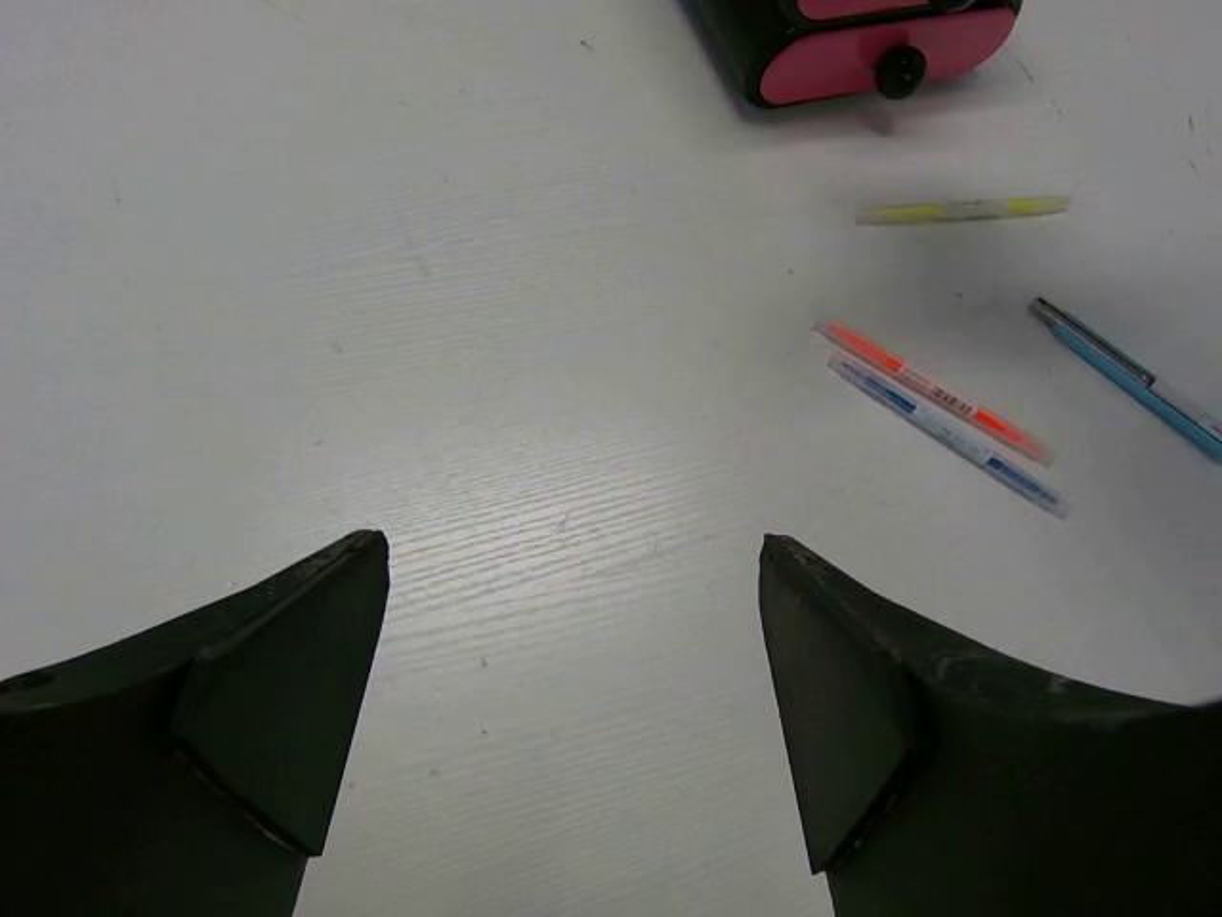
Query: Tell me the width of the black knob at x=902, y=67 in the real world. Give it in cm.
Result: 2.8 cm
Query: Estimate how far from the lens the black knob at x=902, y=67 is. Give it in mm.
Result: 444 mm
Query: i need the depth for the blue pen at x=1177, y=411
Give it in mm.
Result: 434 mm
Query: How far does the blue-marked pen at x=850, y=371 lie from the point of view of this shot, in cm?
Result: 41.6 cm
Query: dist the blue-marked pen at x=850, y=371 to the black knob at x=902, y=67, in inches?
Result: 7.6 in
